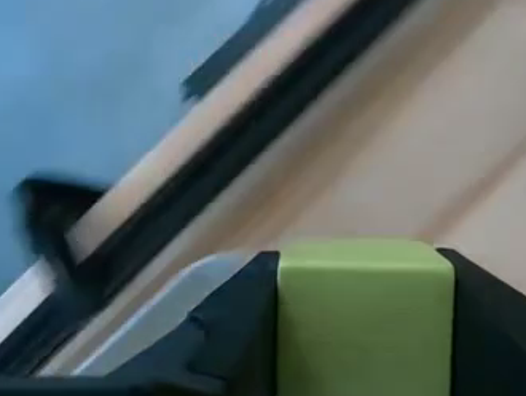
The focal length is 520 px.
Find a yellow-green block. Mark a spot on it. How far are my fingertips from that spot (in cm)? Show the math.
Where the fingertips would meet: pixel (357, 279), depth ≈ 11.0 cm
Yellow-green block: pixel (364, 288), depth ≈ 8.4 cm
Forward = object depth − fingertip depth = 8.4 − 11.0 = -2.6 cm
Right of the fingertips ≈ -0.1 cm
Down from the fingertips ≈ -0.3 cm
Distance = √(forward² + right² + down²) = √((-2.6)² + (-0.1)² + (-0.3)²) = 2.6 cm
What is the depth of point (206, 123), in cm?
26.8
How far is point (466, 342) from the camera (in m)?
0.082
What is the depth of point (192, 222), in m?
0.268
